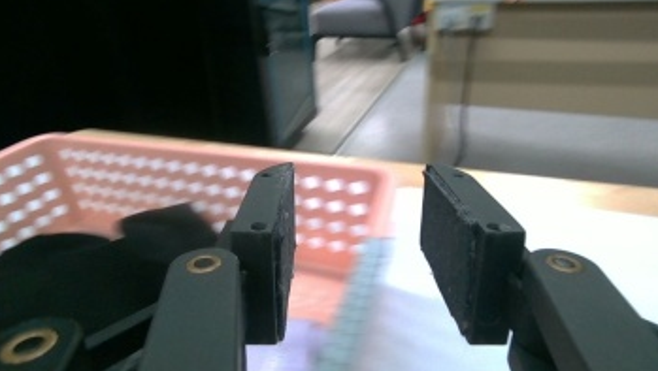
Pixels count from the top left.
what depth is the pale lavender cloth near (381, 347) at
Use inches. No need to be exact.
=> 9 in
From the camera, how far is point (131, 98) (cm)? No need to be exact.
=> 141 cm
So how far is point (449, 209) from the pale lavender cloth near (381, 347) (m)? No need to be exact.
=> 0.17 m
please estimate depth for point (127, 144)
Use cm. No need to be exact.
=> 30 cm
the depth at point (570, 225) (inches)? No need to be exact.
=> 13 in
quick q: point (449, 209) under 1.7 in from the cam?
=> no
